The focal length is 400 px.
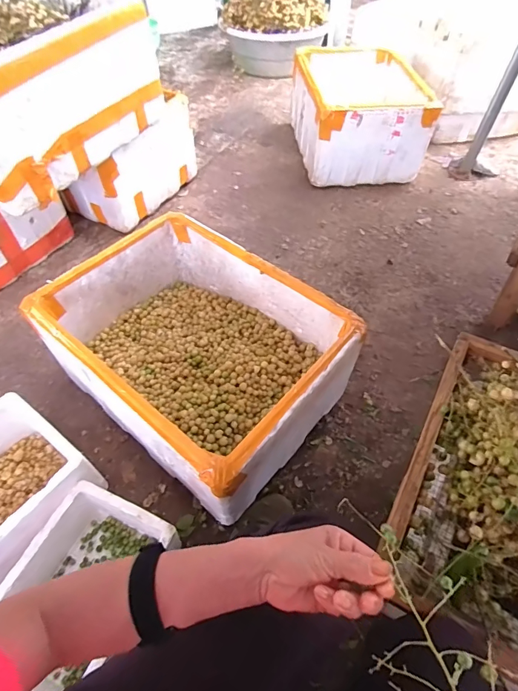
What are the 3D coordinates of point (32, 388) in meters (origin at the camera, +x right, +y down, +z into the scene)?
(-0.565, 0.107, 0.991)

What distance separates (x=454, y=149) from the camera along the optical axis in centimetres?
173.2

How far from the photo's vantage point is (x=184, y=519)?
832 mm

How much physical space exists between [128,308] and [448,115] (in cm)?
153.5

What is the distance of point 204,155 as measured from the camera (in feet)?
5.347

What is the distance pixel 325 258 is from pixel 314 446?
668 millimetres

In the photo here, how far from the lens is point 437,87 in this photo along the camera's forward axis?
1.543m

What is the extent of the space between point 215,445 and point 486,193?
1.435 metres

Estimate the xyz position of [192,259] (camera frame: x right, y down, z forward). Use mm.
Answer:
(-175, -226, 1040)

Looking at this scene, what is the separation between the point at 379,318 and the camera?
118.3 centimetres

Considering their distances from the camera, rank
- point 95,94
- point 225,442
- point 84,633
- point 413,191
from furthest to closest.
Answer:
point 413,191, point 95,94, point 225,442, point 84,633

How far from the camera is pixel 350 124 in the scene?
4.374 ft

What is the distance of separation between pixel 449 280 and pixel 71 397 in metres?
1.150

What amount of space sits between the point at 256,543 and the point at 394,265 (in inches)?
45.12

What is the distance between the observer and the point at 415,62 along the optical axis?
1.624 metres

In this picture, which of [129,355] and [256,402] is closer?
[256,402]

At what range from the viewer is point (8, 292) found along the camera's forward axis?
3.809 feet

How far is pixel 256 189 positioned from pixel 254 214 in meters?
0.127

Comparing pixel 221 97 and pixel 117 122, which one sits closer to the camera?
pixel 117 122

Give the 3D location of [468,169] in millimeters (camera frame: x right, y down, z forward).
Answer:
(834, -702, 1583)

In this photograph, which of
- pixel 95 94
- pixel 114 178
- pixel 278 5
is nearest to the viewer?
pixel 95 94

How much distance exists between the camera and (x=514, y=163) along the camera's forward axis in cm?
167.4
